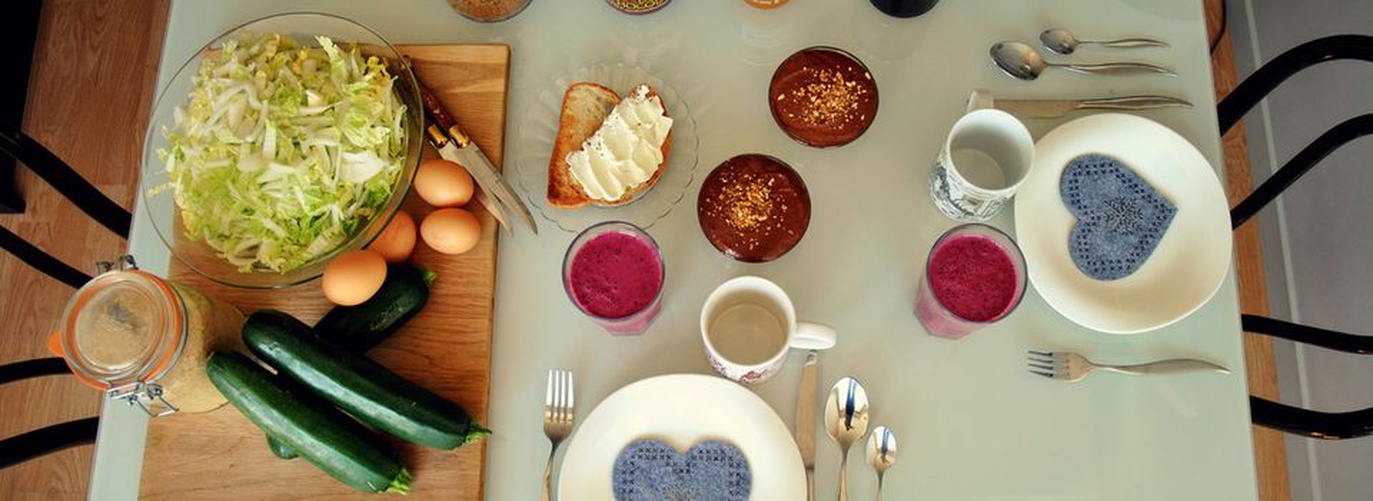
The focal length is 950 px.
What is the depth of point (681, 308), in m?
0.931
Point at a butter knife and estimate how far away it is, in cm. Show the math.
Location: (1083, 105)
Endpoints: (993, 105), (1190, 103)
Apparent size = √((1190 - 993)² + (105 - 103)²) = 197 px
Physical size ≈ 19.8 cm
Distance = focal length · physical size / apparent size = 950 · 19.8 / 197 = 95.5 cm
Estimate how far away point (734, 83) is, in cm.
99.3
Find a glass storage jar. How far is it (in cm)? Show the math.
Location: (146, 339)
Endpoints: (62, 317), (240, 349)
Apparent size = √((240 - 62)² + (349 - 317)²) = 181 px
Physical size ≈ 14.9 cm
Distance = focal length · physical size / apparent size = 950 · 14.9 / 181 = 78.2 cm
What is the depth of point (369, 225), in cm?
88.4
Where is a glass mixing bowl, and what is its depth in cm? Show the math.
Location: (179, 99)
Endpoints: (162, 239), (396, 50)
Apparent size = √((396 - 162)² + (239 - 50)²) = 301 px
Physical size ≈ 29.3 cm
Distance = focal length · physical size / apparent size = 950 · 29.3 / 301 = 92.5 cm
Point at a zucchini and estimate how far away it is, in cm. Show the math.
Location: (358, 384)
Endpoints: (243, 324), (475, 438)
Apparent size = √((475 - 243)² + (438 - 324)²) = 258 px
Physical size ≈ 22.8 cm
Distance = focal length · physical size / apparent size = 950 · 22.8 / 258 = 84.0 cm
